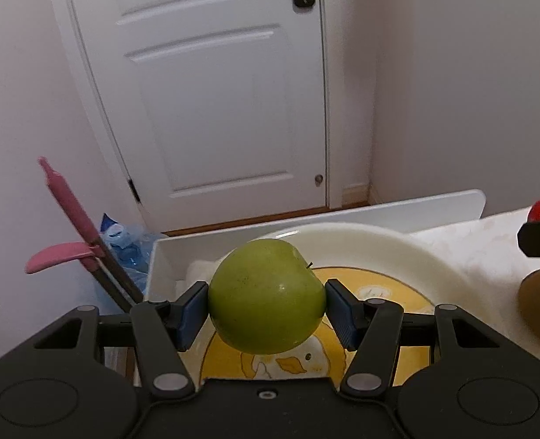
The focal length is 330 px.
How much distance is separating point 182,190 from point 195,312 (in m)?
1.19

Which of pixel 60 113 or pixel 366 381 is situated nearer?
pixel 366 381

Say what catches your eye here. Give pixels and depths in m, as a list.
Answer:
- cream bowl (404, 256): 0.210 m
- green apple (268, 295): 0.125 m

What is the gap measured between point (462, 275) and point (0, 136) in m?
0.84

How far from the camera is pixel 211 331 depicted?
0.20 meters

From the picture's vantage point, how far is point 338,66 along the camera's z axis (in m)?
0.99

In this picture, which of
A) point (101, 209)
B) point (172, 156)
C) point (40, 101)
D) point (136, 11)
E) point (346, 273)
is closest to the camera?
point (346, 273)

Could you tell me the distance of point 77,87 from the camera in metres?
0.89

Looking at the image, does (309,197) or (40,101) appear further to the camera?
(309,197)

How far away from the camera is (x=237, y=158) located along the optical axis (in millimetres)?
1193

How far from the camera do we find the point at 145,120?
1036 mm

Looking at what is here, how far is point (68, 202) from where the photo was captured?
29.8 cm

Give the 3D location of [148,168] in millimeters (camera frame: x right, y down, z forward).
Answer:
(-456, -190, 1164)

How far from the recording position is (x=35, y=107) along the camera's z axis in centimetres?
66.8

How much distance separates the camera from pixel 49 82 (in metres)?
0.73

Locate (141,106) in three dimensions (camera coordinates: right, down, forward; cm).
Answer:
(-43.4, -37.9, 99.6)

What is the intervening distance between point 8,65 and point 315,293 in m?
0.86

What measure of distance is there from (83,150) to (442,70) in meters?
1.08
